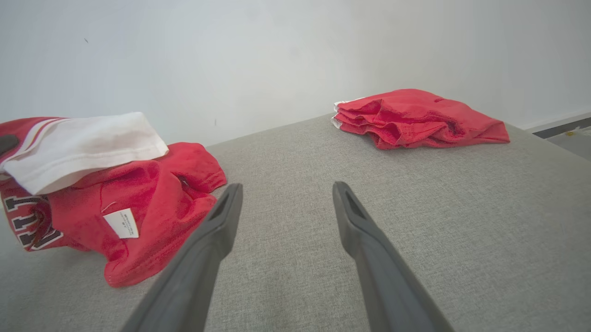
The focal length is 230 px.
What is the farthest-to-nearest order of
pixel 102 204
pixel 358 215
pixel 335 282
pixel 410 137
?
pixel 410 137 > pixel 102 204 > pixel 335 282 > pixel 358 215

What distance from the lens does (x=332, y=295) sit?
0.523 ft

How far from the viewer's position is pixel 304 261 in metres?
0.183

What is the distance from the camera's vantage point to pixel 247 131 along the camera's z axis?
59.5cm

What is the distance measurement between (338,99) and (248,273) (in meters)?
0.511

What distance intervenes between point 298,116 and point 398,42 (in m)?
0.291

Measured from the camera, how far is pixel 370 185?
0.772 ft

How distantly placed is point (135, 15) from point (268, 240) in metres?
0.556

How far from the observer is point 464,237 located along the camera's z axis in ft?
0.568

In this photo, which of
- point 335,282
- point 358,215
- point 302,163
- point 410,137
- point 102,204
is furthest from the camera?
point 302,163

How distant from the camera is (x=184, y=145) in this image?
11.06 inches

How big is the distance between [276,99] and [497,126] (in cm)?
44.1

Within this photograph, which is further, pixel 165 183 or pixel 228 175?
pixel 228 175

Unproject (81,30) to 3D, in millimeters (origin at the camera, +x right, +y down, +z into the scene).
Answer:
(-453, -320, 441)

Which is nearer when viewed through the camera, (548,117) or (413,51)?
(413,51)

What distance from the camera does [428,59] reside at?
1.803ft

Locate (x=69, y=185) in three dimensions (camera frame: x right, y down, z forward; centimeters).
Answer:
(-20.8, 0.2, 19.7)

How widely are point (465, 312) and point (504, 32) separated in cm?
73.0

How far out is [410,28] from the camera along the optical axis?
1.673 feet

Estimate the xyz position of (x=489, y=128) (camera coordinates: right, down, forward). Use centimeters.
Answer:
(22.3, -6.3, 25.6)

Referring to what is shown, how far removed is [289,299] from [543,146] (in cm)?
31.7

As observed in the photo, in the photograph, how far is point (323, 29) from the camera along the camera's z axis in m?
0.495
